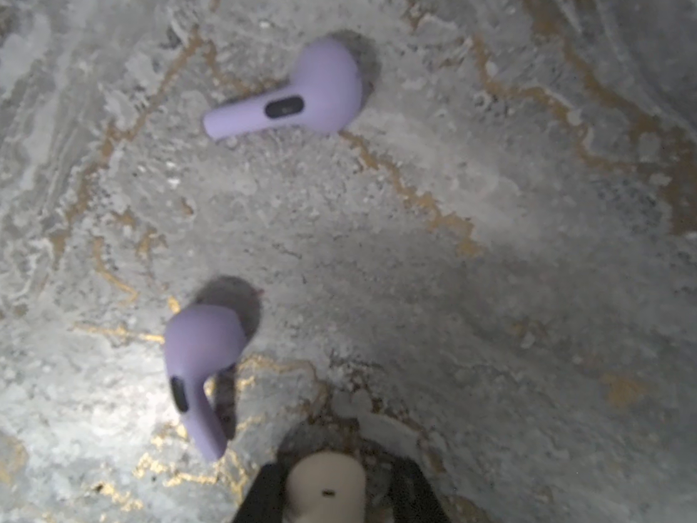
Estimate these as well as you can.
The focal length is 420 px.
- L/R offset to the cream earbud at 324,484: Left 2 millimeters.
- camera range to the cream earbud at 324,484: 89 millimeters.
